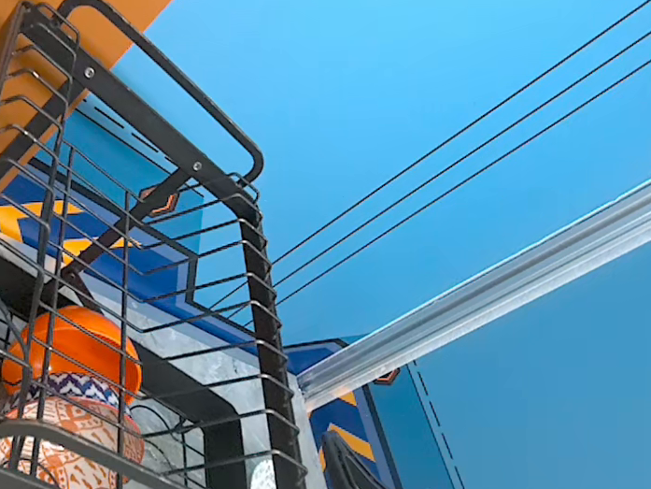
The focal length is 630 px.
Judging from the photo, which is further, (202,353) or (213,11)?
(202,353)

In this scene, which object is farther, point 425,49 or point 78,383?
point 425,49

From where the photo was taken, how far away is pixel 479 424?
0.885 meters

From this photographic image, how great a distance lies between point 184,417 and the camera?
639mm

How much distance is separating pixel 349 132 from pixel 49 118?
0.339 meters

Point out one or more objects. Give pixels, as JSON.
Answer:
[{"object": "orange bowl", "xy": [69, 350]}]

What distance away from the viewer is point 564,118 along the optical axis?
2.439 feet

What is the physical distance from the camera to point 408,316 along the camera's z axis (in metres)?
0.950

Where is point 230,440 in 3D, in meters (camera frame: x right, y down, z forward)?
(-0.098, 0.188, 0.628)

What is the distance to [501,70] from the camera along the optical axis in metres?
0.665

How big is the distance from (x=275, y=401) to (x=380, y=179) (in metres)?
0.409

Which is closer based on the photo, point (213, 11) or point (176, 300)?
point (213, 11)

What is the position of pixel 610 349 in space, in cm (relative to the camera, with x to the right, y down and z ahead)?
(31.5, 12.2, 84.9)

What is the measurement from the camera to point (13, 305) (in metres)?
0.495

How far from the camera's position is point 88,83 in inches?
14.83

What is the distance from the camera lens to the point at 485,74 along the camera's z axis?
66.4 centimetres

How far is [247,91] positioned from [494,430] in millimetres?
534

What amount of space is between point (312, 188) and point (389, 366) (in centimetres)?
35.7
